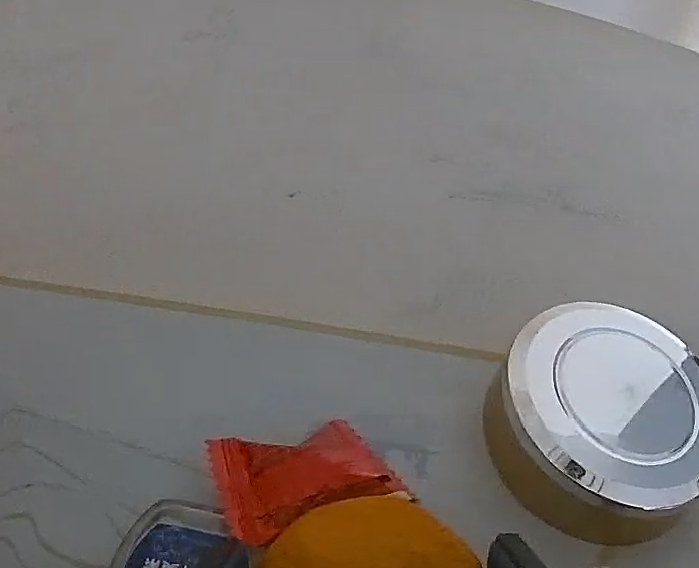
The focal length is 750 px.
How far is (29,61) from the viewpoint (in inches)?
13.13

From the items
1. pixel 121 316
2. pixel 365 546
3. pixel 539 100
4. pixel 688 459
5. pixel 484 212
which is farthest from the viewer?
pixel 539 100

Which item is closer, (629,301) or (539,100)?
(629,301)

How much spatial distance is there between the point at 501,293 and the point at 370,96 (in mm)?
128

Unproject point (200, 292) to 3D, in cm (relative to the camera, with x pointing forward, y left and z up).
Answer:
(24.7, 5.0, -0.2)

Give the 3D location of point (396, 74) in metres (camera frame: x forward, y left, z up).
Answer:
(0.363, -0.023, 0.104)

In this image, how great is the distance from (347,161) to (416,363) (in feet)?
0.342

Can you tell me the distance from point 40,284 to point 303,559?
152mm

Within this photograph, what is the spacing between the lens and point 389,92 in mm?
349

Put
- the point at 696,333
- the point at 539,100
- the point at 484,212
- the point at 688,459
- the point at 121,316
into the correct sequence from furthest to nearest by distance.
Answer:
the point at 539,100 > the point at 484,212 > the point at 696,333 > the point at 121,316 > the point at 688,459

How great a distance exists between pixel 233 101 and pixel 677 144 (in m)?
0.229

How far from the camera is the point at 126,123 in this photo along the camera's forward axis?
305mm

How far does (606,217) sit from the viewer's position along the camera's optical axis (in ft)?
1.021

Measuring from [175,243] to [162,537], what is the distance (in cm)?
12.0

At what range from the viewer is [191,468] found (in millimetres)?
202

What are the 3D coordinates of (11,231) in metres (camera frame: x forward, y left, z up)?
(0.254, 0.123, 0.022)

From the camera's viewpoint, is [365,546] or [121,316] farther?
[121,316]

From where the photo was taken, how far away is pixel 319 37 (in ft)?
1.238

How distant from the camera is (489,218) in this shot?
0.976 ft

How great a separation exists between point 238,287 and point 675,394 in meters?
0.147

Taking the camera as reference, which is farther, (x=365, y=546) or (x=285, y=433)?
(x=285, y=433)

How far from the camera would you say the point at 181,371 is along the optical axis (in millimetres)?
224

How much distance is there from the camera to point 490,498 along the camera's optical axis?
0.687ft
